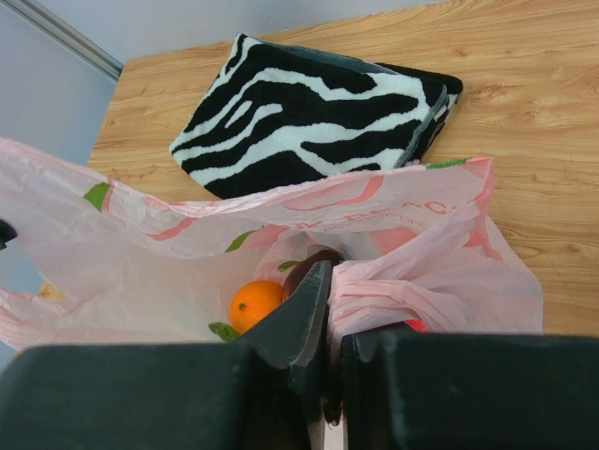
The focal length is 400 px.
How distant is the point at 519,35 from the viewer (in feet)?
1.511

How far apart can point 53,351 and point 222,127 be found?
2.064ft

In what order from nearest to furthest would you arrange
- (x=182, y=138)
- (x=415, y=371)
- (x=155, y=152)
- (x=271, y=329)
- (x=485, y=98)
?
(x=415, y=371), (x=271, y=329), (x=485, y=98), (x=182, y=138), (x=155, y=152)

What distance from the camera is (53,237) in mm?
238

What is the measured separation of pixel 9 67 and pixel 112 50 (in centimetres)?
18.7

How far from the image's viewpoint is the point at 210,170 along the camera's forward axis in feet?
2.034

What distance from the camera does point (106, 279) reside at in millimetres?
241

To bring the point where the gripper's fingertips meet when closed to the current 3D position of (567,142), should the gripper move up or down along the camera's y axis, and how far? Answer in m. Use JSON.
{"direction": "up", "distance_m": 0.103}

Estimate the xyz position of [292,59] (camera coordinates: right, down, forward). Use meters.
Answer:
(-0.009, -0.240, 0.586)

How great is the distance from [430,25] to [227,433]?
1.974 ft

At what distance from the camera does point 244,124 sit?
605 millimetres

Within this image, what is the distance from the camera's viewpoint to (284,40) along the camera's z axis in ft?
2.169

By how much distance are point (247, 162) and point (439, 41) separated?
0.996 ft

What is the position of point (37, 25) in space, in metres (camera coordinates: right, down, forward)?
(-0.487, -0.371, 0.788)

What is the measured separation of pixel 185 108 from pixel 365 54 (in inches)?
13.46

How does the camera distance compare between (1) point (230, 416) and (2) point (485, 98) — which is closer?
(1) point (230, 416)

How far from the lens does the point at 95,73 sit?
2.895ft

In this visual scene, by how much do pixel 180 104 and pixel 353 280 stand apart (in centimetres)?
71.1

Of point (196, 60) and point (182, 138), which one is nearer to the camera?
point (182, 138)

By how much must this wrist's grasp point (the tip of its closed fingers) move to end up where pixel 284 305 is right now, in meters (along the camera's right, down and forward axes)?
(-0.016, 0.003, -0.050)

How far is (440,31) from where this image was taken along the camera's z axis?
518mm

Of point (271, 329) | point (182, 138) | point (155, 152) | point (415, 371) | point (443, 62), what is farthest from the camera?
point (155, 152)

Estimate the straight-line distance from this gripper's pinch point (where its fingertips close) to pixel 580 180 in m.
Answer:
0.364

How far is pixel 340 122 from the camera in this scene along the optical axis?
1.662 feet

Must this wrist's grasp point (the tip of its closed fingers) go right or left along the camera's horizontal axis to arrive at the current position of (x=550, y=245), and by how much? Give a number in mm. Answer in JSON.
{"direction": "right", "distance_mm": 238}

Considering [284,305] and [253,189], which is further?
[253,189]

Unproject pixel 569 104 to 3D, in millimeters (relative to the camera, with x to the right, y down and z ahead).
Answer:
(293, -131, 409)
